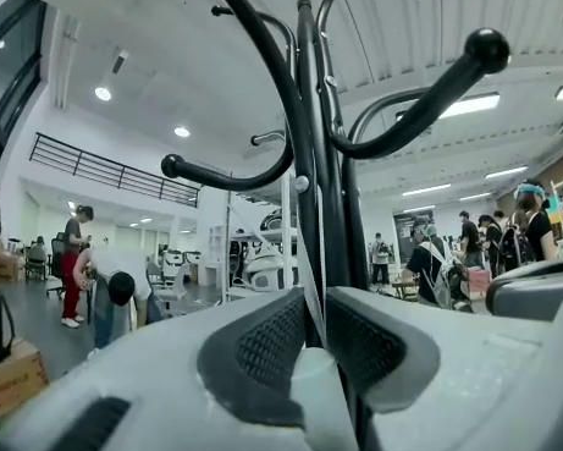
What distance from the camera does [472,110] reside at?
104.8 cm

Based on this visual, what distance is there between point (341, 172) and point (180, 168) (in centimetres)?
13.4

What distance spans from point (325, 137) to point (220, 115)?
2.49 m

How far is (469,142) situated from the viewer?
80.99 inches

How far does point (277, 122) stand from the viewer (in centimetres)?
218.5

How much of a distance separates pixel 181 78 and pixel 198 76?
0.20 meters

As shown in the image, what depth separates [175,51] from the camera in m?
1.13

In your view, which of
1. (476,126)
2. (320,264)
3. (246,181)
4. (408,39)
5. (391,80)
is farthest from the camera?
(476,126)

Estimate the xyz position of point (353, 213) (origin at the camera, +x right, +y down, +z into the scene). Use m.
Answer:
(0.054, -0.008, 0.130)

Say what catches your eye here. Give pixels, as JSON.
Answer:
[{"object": "umbrella", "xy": [320, 405]}]

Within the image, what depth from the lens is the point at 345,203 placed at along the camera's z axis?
131 mm

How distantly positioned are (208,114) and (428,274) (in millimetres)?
3000

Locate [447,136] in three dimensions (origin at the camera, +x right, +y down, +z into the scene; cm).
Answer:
(268.5, -140.8, 203.8)

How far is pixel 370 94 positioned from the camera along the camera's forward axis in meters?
1.44

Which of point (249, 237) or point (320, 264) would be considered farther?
point (249, 237)

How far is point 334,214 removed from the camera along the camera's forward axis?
0.13m

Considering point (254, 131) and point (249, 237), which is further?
point (254, 131)

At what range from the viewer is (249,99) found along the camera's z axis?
1789 millimetres
